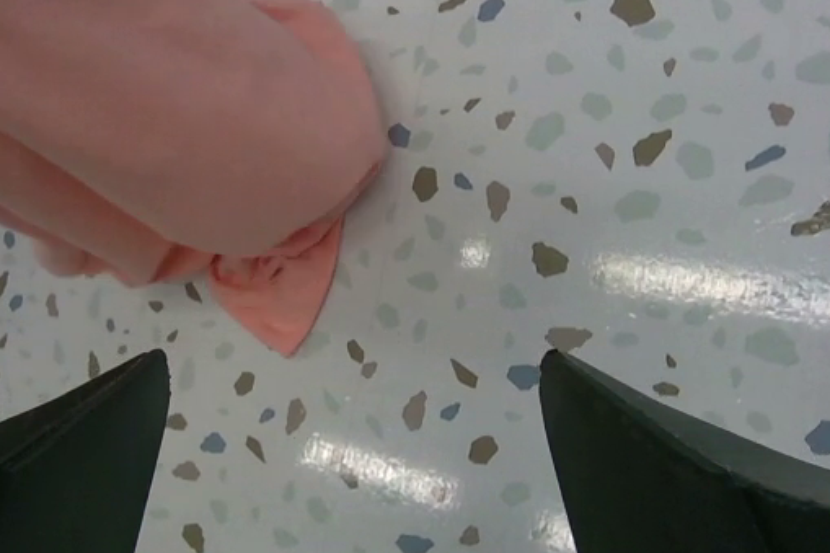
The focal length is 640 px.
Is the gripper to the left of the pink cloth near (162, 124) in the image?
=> no
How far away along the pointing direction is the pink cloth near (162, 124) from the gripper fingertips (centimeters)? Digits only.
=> 13.6
